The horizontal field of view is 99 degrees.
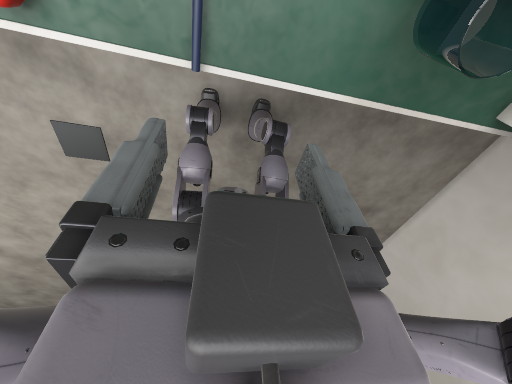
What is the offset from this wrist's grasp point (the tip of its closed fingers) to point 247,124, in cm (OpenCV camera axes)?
(-4.0, -38.8, 119.5)

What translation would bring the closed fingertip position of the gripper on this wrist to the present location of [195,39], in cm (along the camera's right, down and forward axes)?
(-7.7, -19.6, 16.9)

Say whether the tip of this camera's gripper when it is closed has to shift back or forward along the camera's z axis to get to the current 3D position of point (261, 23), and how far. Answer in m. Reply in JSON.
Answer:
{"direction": "forward", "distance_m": 0.172}

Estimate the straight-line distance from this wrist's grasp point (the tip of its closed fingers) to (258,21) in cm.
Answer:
28.2

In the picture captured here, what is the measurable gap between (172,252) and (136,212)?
4.8 centimetres

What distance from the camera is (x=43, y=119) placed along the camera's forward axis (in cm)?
124.8

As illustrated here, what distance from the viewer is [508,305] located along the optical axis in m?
1.40

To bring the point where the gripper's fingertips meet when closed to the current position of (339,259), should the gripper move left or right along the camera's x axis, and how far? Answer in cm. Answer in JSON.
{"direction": "right", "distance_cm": 4.2}

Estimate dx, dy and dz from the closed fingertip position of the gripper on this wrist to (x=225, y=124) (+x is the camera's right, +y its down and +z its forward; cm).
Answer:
(-17.5, -38.5, 118.5)

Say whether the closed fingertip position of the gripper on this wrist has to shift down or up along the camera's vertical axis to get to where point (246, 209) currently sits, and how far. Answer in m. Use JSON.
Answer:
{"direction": "down", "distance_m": 0.035}

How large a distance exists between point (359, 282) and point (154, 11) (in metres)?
0.41

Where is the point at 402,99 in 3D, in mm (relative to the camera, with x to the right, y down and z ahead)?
(284, -179, 423)

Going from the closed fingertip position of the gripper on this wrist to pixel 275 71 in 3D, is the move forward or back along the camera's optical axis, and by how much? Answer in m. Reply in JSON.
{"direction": "forward", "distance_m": 0.219}

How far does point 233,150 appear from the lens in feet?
4.84

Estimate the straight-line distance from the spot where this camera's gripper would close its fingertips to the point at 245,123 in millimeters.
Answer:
1253

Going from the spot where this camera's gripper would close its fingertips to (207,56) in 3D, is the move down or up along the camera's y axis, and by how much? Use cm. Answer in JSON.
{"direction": "up", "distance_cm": 18.8}

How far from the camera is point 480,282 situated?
1.55 metres

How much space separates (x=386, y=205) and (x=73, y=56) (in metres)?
2.40

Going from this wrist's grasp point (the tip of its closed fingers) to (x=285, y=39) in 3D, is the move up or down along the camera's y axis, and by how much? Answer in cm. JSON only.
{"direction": "up", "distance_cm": 20.9}

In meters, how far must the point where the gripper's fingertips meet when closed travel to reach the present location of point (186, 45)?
0.29
